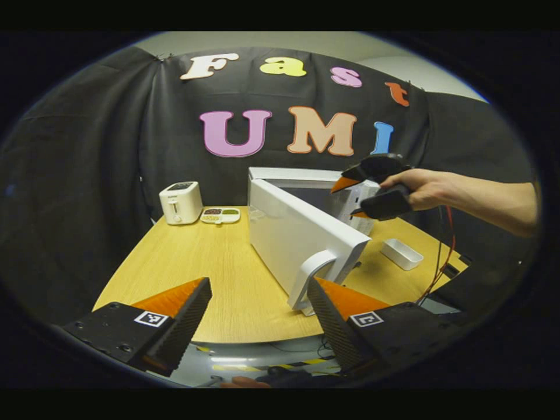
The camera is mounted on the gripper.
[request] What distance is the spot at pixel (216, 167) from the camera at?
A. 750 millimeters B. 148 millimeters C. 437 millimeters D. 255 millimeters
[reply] A
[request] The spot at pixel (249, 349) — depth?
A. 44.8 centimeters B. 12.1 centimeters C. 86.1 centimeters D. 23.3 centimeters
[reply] D
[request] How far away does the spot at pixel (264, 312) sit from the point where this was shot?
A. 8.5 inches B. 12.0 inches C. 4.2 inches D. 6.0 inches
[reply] B
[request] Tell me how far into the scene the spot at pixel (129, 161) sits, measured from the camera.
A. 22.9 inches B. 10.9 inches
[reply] A
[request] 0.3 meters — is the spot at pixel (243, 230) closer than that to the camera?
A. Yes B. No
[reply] B
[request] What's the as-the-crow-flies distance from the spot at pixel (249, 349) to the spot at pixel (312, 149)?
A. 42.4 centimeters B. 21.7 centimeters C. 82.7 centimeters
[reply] C
